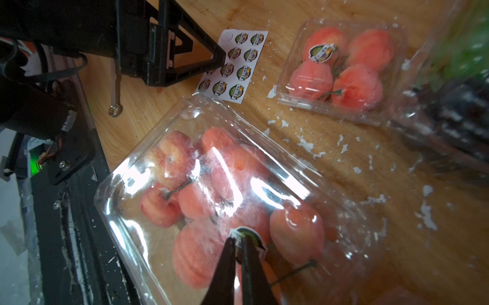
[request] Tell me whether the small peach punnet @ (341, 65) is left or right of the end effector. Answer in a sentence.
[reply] Horizontally, the small peach punnet @ (341, 65) is offset from the gripper to the right.
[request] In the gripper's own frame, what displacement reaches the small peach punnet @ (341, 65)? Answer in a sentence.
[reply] In the end effector's own frame, reaching the small peach punnet @ (341, 65) takes a move of 96 mm right, 81 mm up and 118 mm forward.
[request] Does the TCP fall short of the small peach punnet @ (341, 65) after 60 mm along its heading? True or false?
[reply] True
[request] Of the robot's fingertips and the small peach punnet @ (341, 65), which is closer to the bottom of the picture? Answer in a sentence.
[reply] The robot's fingertips are closer to the bottom edge than the small peach punnet @ (341, 65).
